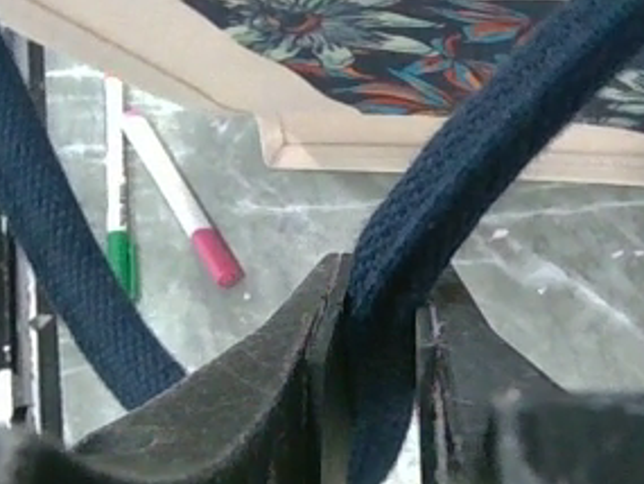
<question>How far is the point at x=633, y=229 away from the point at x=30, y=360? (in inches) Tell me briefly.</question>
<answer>Roughly 13.0 inches in a straight line.</answer>
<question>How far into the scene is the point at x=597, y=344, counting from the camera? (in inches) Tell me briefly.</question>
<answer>About 13.9 inches.</answer>
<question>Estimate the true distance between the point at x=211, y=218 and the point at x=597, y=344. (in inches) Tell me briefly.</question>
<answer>Around 8.2 inches.</answer>
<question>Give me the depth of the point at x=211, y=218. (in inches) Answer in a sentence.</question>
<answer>I'd say 18.3 inches.</answer>
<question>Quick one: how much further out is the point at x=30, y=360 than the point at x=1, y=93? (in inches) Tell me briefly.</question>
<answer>Just about 12.9 inches.</answer>
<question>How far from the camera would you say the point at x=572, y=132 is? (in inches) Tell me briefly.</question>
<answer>Depth: 14.1 inches.</answer>
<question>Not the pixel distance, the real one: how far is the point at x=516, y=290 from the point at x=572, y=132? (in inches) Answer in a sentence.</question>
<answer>I'd say 2.8 inches.</answer>
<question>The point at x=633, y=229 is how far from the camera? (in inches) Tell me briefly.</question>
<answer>Close to 14.1 inches.</answer>
